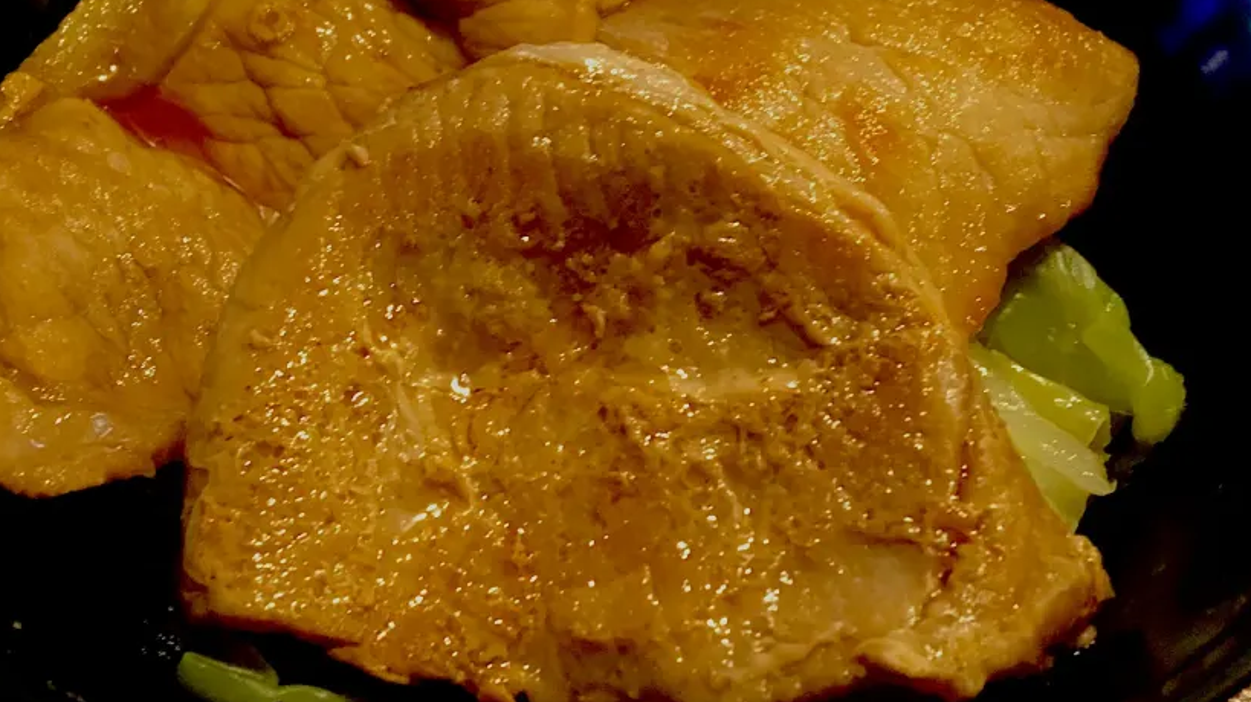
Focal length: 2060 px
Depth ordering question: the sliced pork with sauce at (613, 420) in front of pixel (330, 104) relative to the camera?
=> yes
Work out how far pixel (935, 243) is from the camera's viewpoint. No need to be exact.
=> It's roughly 250 mm from the lens.
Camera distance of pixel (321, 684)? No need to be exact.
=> Its depth is about 235 mm.
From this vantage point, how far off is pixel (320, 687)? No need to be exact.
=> About 234 mm from the camera.
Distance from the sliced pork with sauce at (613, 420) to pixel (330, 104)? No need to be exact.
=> roughly 67 mm
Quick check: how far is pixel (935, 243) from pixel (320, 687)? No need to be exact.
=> Estimated: 90 mm.
